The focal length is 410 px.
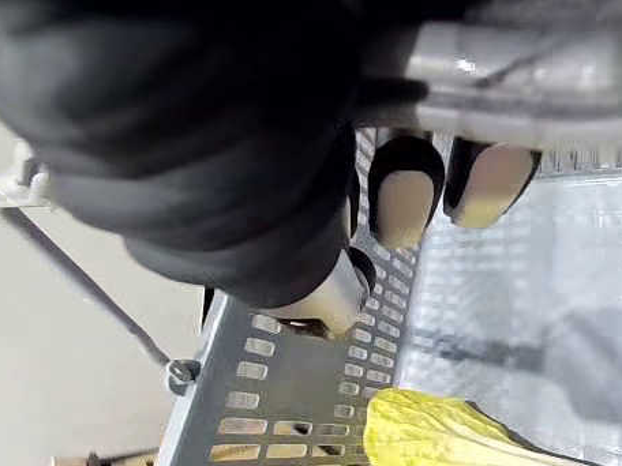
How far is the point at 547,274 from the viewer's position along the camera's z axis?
300 mm

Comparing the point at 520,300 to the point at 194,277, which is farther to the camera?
the point at 520,300

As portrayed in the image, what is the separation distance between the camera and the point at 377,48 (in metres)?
0.062

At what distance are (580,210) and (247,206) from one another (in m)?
0.317

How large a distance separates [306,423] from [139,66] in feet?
0.881

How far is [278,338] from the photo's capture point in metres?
0.244

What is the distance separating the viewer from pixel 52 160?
5.5 centimetres

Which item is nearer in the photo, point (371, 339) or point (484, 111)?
point (484, 111)

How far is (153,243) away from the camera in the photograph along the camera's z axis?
6.9 cm

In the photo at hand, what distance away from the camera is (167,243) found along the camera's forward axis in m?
0.068

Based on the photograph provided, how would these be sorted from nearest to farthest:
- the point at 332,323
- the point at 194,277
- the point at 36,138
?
the point at 36,138 → the point at 194,277 → the point at 332,323

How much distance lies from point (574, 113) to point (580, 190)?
0.295 metres

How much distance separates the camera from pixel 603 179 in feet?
0.970

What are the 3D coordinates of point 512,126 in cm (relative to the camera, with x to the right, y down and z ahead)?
(3.2, -1.7, 6.4)

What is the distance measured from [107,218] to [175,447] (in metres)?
0.168

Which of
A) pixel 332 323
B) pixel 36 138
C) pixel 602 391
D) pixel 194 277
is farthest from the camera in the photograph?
pixel 602 391

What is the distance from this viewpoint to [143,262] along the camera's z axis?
0.079 metres

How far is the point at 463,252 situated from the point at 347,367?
14.0 cm

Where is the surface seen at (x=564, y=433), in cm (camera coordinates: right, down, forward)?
(16.4, 13.1, 25.9)

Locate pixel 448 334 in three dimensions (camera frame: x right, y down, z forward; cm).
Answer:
(11.1, 8.3, 32.9)

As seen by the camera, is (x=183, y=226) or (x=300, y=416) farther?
(x=300, y=416)

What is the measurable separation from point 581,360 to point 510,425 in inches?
2.64

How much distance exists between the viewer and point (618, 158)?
0.903 feet
